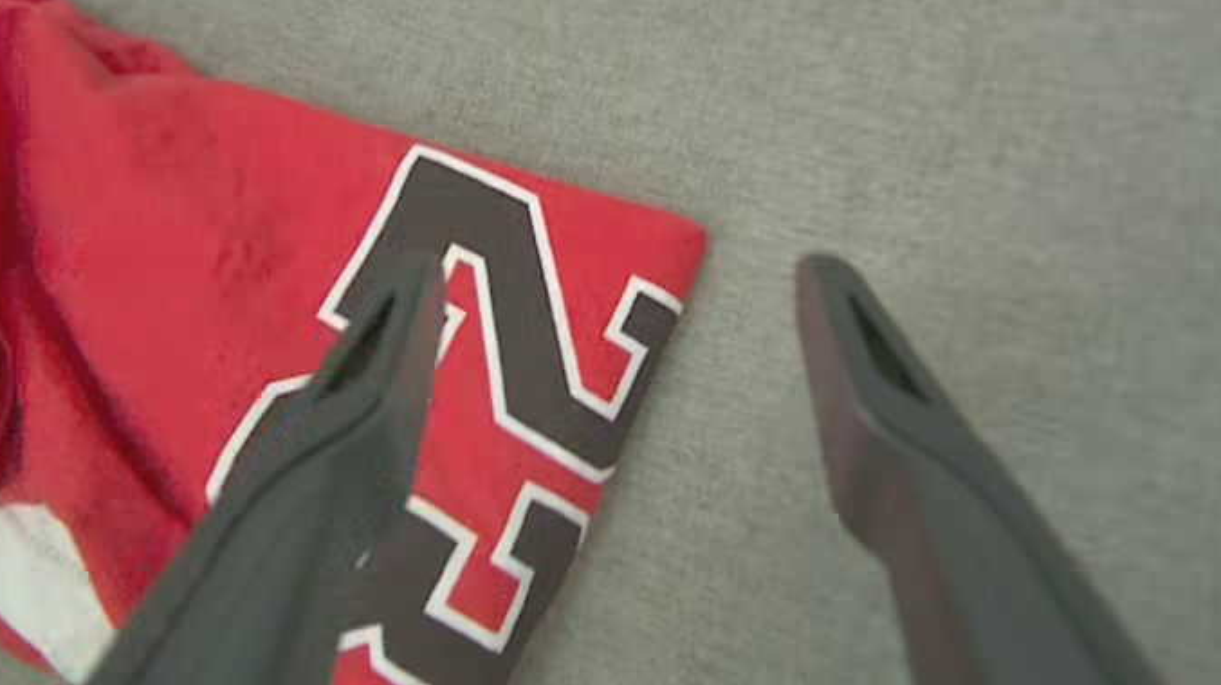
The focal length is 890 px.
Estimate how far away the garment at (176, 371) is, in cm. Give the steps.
Actual size ≈ 13.7 cm
Endpoints: (56, 668), (288, 99)
Size in pixels = √((288 − 56)² + (668 − 99)²) = 614 px
Distance = focal length × actual size ÷ size in pixels = 890 × 13.7 ÷ 614 = 19.9 cm
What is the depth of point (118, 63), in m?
0.228
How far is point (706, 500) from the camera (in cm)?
19.2
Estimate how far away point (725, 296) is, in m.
0.198
